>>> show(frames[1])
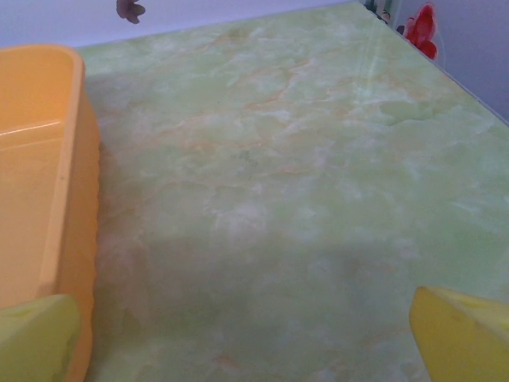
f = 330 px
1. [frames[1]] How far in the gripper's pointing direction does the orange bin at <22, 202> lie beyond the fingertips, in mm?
119 millimeters
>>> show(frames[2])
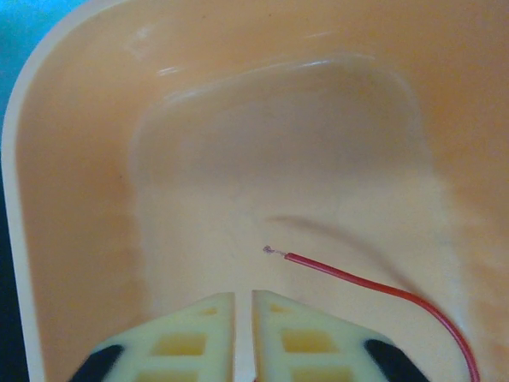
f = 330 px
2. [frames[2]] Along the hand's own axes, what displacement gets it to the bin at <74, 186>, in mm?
Left 63 millimeters, up 17 millimeters, forward 43 millimeters
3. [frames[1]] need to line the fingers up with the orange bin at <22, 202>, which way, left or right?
Left
